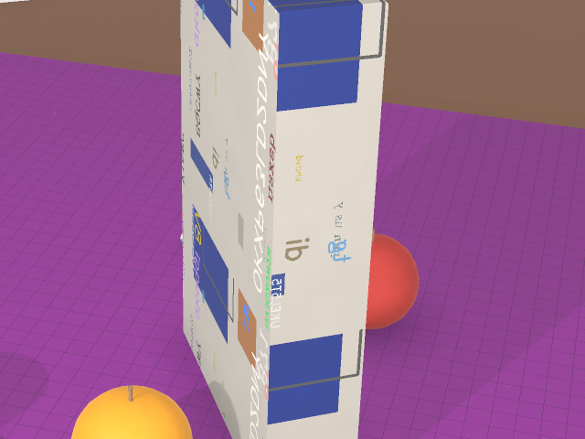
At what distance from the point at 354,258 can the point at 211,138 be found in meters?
0.131

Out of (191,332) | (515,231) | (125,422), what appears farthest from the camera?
(515,231)

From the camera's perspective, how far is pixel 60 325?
3.198 ft

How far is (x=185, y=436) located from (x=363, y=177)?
0.195m

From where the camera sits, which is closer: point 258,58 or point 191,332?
point 258,58

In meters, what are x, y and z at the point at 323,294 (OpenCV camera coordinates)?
(0.017, 0.041, 0.748)

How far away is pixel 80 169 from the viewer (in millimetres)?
1180

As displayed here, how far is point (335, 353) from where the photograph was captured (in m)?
0.772

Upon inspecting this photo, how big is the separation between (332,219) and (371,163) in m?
0.037

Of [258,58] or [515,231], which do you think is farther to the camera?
[515,231]

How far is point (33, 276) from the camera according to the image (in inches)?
40.52

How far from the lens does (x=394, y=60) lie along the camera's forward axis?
3379 millimetres

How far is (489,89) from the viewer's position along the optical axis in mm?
3250

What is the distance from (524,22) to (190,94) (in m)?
2.893

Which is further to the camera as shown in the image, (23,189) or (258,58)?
(23,189)

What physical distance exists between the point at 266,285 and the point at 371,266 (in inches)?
8.37

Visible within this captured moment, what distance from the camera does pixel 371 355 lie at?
3.133ft

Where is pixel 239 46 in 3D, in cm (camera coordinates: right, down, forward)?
(-2.8, -9.3, 73.2)

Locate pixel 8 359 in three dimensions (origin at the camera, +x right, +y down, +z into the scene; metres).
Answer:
(-0.195, 0.096, 0.937)

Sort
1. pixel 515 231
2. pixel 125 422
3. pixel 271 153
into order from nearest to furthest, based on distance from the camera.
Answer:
1. pixel 271 153
2. pixel 125 422
3. pixel 515 231

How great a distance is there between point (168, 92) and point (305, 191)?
2.077 ft

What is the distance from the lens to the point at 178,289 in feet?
3.347

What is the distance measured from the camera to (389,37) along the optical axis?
11.506ft
